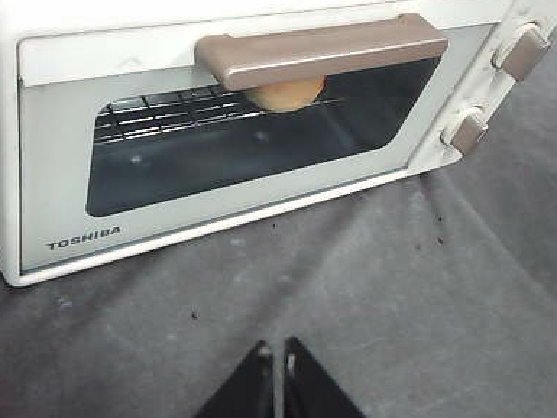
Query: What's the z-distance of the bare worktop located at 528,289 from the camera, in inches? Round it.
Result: 20
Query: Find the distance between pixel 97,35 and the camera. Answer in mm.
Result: 257
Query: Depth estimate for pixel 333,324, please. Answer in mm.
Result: 441
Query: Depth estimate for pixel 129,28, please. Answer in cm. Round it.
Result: 26
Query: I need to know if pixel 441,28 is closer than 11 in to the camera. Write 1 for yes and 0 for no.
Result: 0
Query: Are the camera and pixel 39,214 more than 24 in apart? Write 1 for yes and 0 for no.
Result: 0
